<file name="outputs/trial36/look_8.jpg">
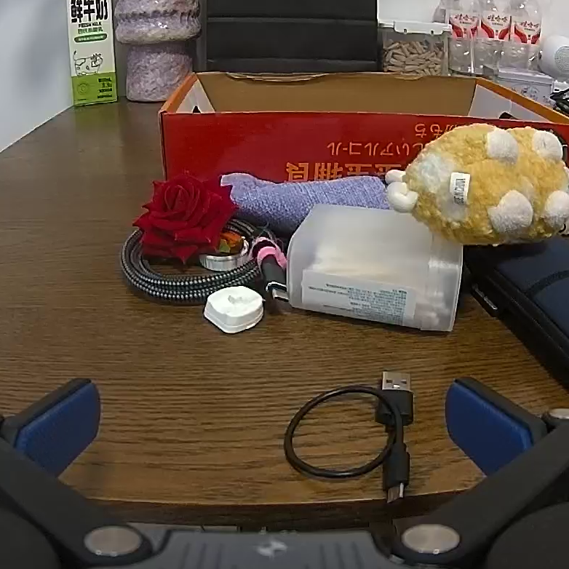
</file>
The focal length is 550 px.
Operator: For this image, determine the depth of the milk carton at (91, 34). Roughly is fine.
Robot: ~77cm
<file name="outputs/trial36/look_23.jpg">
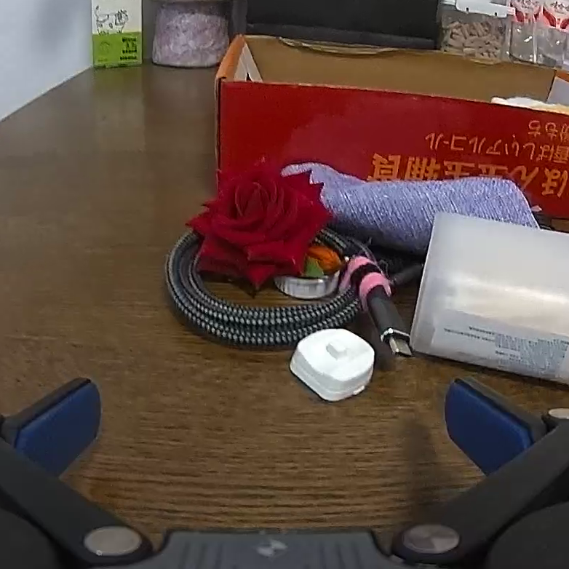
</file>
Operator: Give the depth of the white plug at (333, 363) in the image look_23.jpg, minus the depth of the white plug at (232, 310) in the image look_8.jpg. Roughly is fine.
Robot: -8cm
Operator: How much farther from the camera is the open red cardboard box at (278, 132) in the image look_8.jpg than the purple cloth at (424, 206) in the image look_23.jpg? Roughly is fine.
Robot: 14cm
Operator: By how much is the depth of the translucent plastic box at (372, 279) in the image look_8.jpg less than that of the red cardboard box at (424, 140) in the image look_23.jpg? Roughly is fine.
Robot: 5cm
